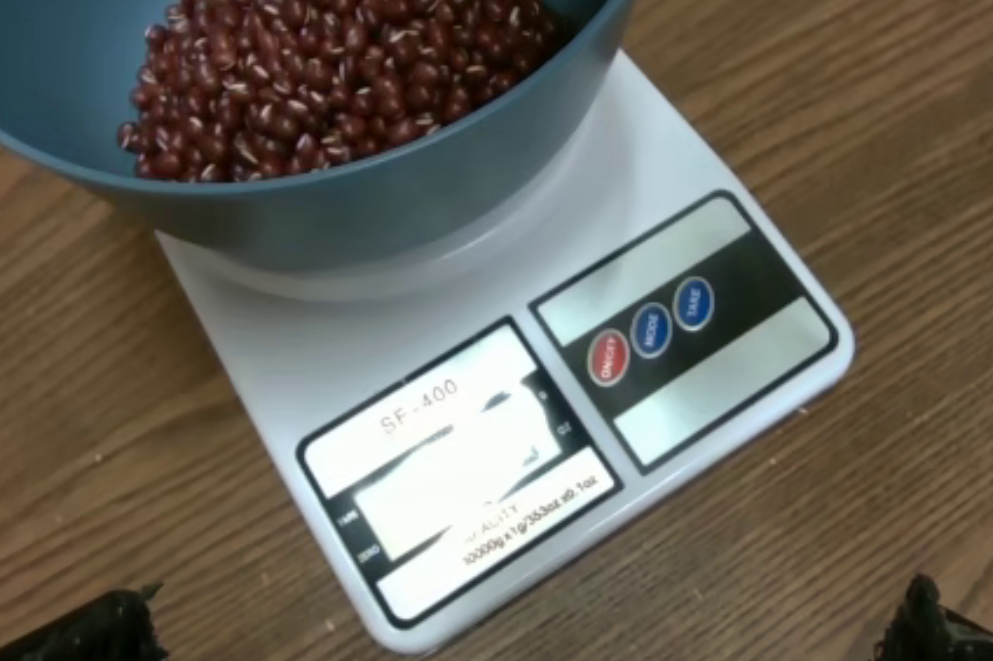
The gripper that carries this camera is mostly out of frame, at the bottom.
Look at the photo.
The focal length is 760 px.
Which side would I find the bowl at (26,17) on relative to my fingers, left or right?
Left for the bowl at (26,17).
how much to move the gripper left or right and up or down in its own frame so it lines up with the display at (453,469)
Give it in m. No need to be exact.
Move 0.02 m left and 0.04 m down.
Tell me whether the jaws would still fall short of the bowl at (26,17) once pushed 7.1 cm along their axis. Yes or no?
Yes
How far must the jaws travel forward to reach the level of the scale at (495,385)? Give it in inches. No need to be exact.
That'd be 4 in.
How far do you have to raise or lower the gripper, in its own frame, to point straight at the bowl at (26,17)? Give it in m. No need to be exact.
You'd move 0.07 m up.
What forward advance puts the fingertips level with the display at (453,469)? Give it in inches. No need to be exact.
Estimated 4 in.
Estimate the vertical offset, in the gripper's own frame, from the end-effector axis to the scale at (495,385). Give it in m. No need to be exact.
Move the gripper 0.02 m down.
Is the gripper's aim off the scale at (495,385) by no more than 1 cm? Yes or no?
No
